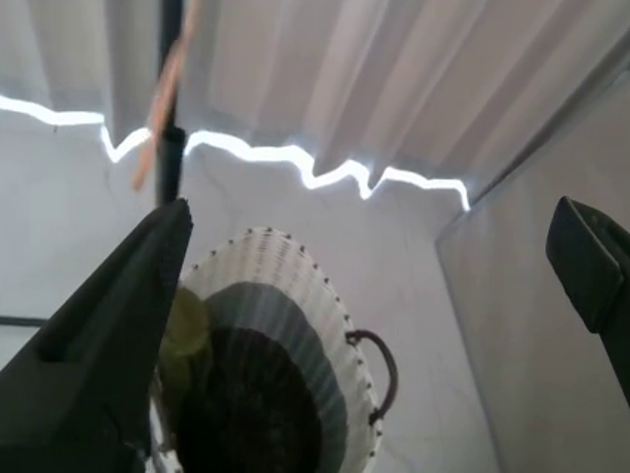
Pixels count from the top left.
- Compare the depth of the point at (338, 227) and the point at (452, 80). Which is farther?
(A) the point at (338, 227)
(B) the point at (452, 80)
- (A) the point at (338, 227)
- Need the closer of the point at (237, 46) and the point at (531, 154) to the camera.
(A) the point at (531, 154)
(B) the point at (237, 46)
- (B) the point at (237, 46)
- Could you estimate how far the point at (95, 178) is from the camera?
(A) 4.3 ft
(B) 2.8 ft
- (A) 4.3 ft
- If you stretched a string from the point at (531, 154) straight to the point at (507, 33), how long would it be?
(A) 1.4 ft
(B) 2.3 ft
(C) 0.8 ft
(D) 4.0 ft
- (A) 1.4 ft
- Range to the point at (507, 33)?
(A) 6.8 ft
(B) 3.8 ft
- (B) 3.8 ft
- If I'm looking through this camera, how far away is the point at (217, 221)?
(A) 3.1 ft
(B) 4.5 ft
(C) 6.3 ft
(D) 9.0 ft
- (B) 4.5 ft
